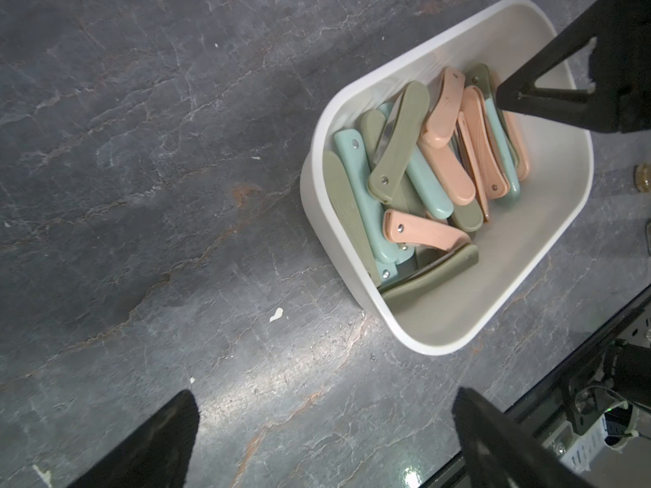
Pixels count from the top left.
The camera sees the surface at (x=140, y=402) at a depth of 6 inches.
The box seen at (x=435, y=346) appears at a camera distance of 7 inches.
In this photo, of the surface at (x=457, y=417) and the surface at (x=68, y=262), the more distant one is the surface at (x=68, y=262).
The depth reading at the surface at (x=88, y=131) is 6 inches.
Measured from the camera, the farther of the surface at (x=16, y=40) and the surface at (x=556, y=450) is the surface at (x=556, y=450).
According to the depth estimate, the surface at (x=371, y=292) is 6 inches from the camera.
